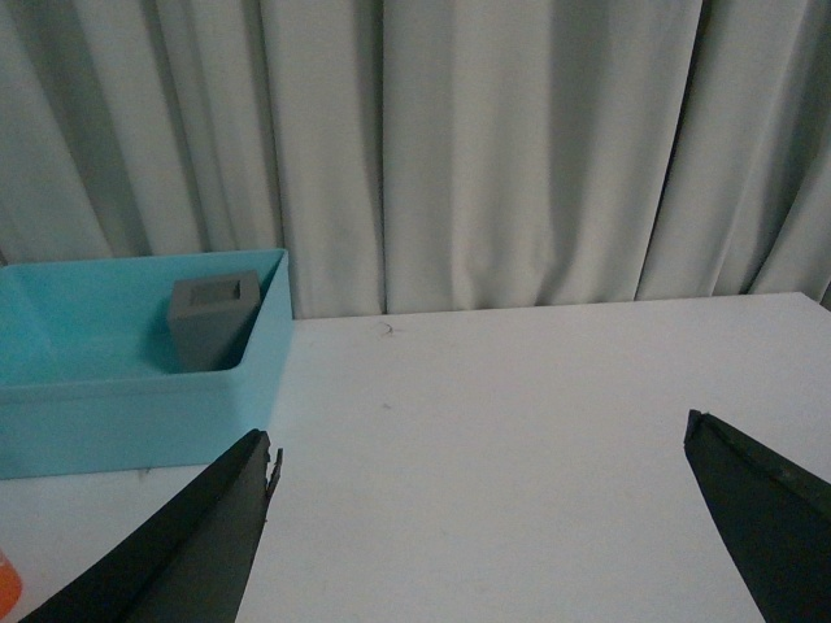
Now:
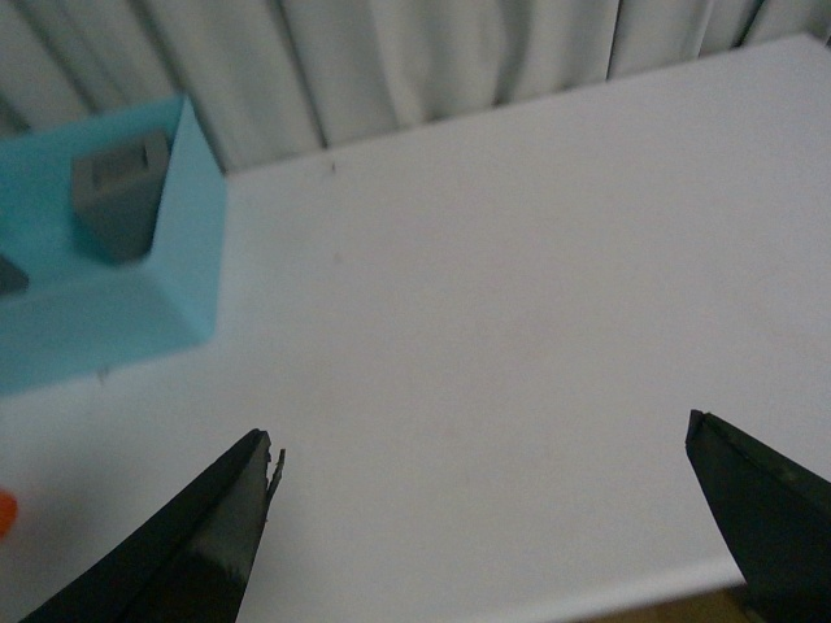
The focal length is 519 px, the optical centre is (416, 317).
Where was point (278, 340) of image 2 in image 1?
[318, 470]
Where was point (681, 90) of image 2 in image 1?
[698, 318]
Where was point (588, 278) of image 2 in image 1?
[617, 462]
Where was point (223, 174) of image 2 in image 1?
[293, 321]
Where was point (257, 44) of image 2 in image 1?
[354, 224]
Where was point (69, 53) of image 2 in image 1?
[206, 205]
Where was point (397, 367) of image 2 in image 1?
[430, 515]
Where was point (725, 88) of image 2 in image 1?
[737, 324]
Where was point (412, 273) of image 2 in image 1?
[452, 431]
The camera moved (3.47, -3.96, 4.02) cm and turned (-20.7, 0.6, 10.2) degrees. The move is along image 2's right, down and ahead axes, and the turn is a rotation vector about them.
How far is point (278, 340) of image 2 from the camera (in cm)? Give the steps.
Match in image 1: (318, 470)
Lens distortion: small
Corrected for the turn = (318, 470) rotated by (20.7, -0.6, -10.2) degrees = (328, 294)
Shift in x = 328 - 278 = 50 px
Pixels from centre = 328 - 416 = -88 px
Depth = (focal length * move right - pixels from centre * move ahead) / shift = (519 * 3.47 - (-88) * 4.02) / 50 = (1800.93 - (-353.76)) / 50 = 2154.69 / 50 = 43.1 cm
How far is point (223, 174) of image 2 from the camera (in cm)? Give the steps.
Match in image 1: (293, 321)
Lens distortion: small
Corrected for the turn = (293, 321) rotated by (20.7, -0.6, -10.2) degrees = (265, 151)
Shift in x = 265 - 223 = 42 px
Pixels from centre = 265 - 416 = -151 px
Depth = (focal length * move right - pixels from centre * move ahead) / shift = (519 * 3.47 - (-151) * 4.02) / 42 = (1800.93 - (-607.02)) / 42 = 2407.95 / 42 = 57.3 cm
